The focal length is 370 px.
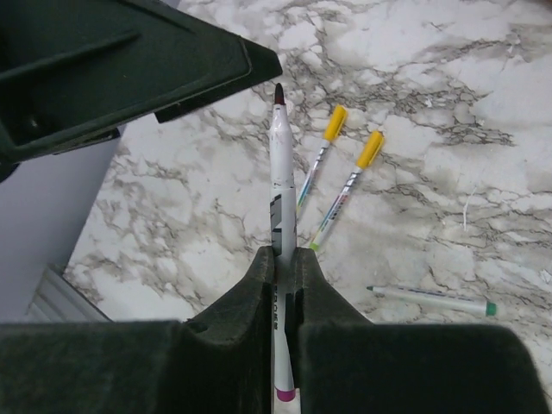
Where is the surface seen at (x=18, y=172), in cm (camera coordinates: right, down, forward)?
(-37.9, -5.0, 58.0)

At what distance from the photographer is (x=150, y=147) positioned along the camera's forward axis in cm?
58.4

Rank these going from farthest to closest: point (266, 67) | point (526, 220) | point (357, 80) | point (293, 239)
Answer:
point (357, 80), point (526, 220), point (266, 67), point (293, 239)

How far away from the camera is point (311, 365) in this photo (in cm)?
3.3

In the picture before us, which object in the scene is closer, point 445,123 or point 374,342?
point 374,342

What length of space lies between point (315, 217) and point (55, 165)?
448mm

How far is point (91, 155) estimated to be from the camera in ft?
2.142

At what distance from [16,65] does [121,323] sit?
13.4 cm

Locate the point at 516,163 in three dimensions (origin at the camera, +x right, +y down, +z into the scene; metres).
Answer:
(0.212, -0.039, 0.312)

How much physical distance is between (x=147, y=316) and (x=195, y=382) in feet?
1.686

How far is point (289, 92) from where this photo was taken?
464mm

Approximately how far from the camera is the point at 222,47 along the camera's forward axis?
124 mm

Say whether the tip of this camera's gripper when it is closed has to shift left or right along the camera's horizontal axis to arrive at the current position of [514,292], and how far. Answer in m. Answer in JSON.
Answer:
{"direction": "right", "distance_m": 0.193}

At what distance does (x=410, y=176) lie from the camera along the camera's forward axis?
0.360 meters

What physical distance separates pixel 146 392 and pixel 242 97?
502 mm

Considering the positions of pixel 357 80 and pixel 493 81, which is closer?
pixel 493 81

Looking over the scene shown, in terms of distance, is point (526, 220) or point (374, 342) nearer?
point (374, 342)

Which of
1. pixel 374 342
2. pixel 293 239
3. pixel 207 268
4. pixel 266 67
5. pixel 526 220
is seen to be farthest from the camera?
pixel 207 268

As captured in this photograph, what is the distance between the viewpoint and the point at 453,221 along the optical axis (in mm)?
330

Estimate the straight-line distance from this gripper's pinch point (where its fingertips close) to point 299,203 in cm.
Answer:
26.7

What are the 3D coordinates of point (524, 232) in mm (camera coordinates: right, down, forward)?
(210, 21, 298)

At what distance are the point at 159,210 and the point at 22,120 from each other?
423mm

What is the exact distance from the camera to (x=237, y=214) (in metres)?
0.466

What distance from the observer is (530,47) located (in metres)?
0.325

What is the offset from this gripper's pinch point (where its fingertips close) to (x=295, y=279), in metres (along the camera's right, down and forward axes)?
(0.001, 0.001, -0.041)

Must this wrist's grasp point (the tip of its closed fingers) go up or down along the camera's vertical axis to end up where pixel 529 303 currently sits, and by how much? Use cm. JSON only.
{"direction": "down", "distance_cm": 5.9}

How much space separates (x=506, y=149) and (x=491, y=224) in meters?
0.070
